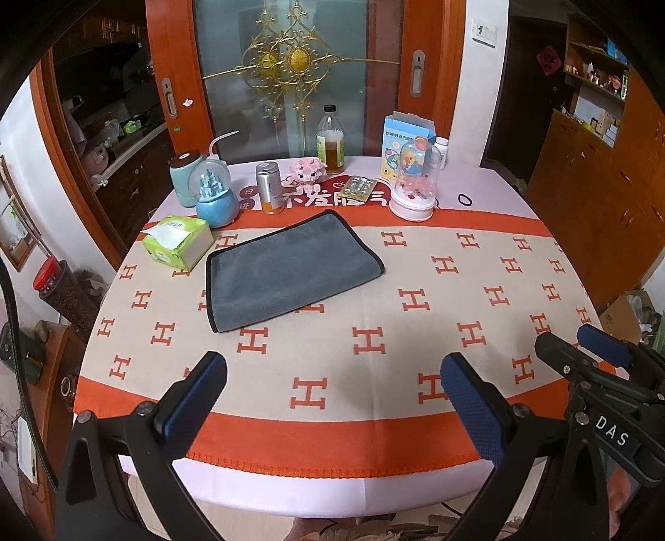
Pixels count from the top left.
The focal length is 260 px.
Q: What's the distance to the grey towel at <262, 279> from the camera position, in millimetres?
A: 424 mm
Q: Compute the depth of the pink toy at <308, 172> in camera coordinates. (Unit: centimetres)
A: 57.3 cm
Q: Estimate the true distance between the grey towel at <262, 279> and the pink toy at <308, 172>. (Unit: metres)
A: 0.305 m
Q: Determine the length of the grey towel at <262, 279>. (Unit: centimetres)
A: 29.1 cm
